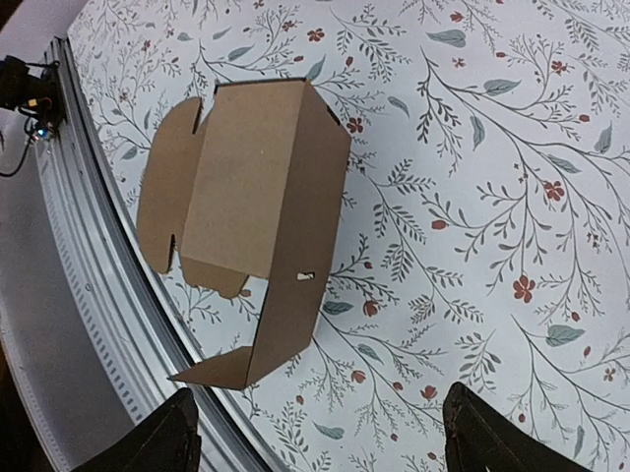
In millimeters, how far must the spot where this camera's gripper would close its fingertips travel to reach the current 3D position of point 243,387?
87

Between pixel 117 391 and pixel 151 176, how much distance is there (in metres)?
0.27

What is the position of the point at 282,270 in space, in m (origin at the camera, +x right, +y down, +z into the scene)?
(-0.018, 0.019, 0.175)

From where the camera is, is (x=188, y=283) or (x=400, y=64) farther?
(x=188, y=283)

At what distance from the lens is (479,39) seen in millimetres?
225

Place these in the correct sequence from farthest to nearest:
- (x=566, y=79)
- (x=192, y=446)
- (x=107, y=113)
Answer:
(x=107, y=113) → (x=566, y=79) → (x=192, y=446)

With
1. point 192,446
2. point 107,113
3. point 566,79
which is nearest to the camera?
point 192,446

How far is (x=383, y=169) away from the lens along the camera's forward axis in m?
0.25

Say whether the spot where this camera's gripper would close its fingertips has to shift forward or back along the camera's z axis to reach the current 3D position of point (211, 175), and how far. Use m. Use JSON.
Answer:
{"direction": "forward", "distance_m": 0.086}

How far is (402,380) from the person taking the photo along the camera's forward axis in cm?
23.4

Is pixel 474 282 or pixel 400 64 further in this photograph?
pixel 400 64

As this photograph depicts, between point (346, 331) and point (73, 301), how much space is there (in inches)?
15.36

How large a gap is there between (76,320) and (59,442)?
31.5 cm

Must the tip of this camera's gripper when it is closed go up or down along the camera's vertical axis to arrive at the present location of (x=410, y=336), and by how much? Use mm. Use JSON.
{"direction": "down", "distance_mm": 23}

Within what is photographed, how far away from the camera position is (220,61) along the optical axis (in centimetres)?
31.3

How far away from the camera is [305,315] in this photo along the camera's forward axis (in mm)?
229

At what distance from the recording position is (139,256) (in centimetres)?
34.0

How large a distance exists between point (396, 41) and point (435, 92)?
0.198 feet

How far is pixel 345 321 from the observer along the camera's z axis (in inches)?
9.96

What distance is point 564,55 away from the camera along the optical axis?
19.8 centimetres

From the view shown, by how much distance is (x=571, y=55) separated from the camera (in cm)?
19.6

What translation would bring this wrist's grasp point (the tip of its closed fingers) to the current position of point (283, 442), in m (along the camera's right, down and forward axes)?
(-0.031, 0.136, 0.172)

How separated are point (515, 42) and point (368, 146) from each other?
0.522ft

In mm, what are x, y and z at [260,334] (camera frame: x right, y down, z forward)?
(-29, 53, 169)

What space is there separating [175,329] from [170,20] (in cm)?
38.7

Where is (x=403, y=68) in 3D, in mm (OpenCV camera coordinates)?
(71, -136, 247)

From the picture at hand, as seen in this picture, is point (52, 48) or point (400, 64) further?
point (52, 48)
